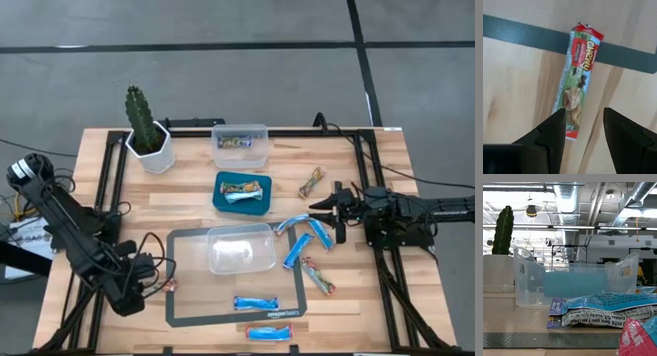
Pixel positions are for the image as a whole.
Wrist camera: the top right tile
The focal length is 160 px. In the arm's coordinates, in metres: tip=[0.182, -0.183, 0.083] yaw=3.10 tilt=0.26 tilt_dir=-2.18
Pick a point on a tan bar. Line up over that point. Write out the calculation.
Tan bar: pixel (579, 79)
Spot straight below the gripper: (570, 95)
Error right in the picture ≈ 0.010 m
Error up in the picture ≈ 0.018 m
Picture right, in the arm's axes = (cos(yaw), sin(yaw)) = (cos(3.10), sin(3.10)) = (-0.999, 0.042)
Picture up, in the arm's axes = (-sin(yaw), cos(yaw)) = (-0.042, -0.999)
Move = error right × picture right + error up × picture up = 0.010 × (-0.999, 0.042) + 0.018 × (-0.042, -0.999) = (-0.011, -0.018) m
New position = tip + move = (0.182, -0.183) + (-0.011, -0.018) = (0.171, -0.201) m
Length of the move = √((-0.011)² + (-0.018)²) = 0.021 m
Lined up before moving (within 0.02 m)? 0.021 ≥ 0.02, so no
